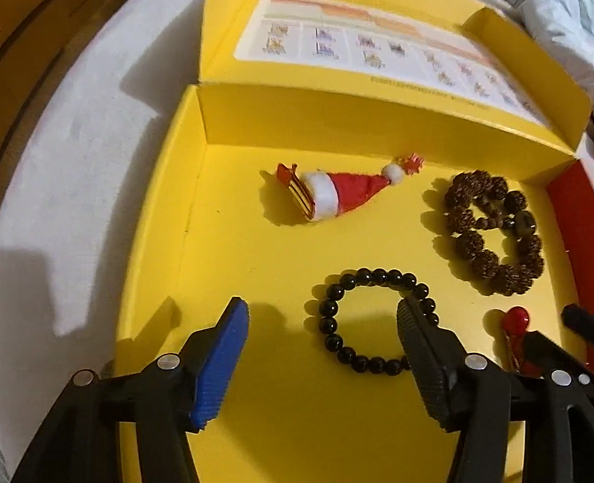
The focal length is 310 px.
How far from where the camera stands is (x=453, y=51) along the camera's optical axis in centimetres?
24.0

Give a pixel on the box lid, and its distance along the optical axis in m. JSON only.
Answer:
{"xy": [365, 43], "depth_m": 0.210}

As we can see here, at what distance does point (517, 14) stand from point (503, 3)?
40mm

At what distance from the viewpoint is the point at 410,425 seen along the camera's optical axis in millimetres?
144

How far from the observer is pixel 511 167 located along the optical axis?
213mm

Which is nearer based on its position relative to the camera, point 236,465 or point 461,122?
point 236,465

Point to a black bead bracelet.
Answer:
(374,322)

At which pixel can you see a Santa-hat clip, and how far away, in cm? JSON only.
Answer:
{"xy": [340, 192], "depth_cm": 17.4}

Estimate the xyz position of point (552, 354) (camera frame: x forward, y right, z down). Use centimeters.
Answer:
(11.2, 13.1, 6.2)

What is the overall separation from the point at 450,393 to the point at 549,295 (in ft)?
0.65

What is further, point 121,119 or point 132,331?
point 121,119

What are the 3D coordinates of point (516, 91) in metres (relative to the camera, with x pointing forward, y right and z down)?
(0.223, 0.216, -0.147)

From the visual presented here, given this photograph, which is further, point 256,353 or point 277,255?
point 277,255

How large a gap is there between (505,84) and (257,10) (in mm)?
254

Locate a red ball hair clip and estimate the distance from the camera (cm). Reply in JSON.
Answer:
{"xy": [514, 324], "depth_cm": 15.6}

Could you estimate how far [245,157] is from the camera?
206 millimetres

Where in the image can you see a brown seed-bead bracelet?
(497, 232)

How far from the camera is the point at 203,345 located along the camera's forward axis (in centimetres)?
8.9

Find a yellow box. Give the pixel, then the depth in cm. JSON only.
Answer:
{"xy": [267, 474], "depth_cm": 13.1}

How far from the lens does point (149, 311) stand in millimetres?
128

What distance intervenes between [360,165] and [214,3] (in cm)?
15.1

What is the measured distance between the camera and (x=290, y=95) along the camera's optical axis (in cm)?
17.2

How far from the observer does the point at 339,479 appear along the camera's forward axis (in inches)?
5.16
